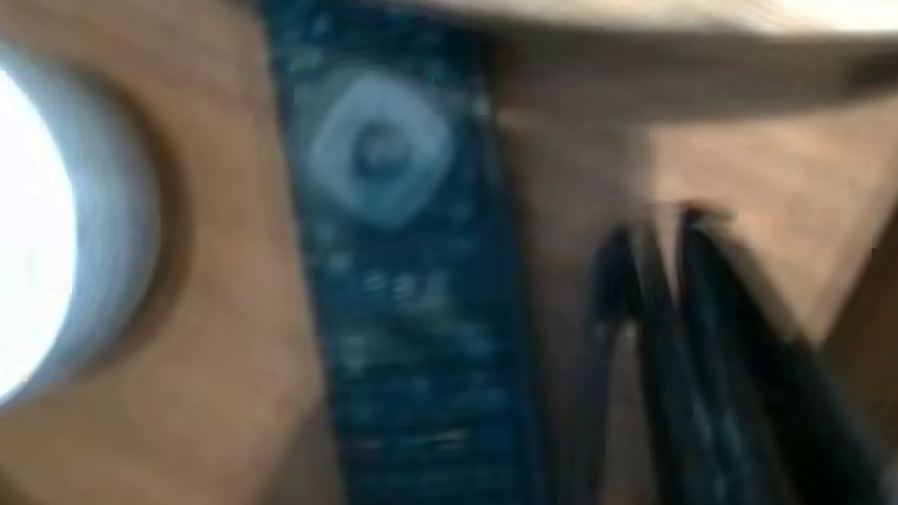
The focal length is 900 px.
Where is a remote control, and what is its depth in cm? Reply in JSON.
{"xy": [401, 335], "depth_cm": 18.7}
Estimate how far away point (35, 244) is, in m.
0.17
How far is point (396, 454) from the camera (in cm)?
19.0
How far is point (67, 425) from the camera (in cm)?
21.8
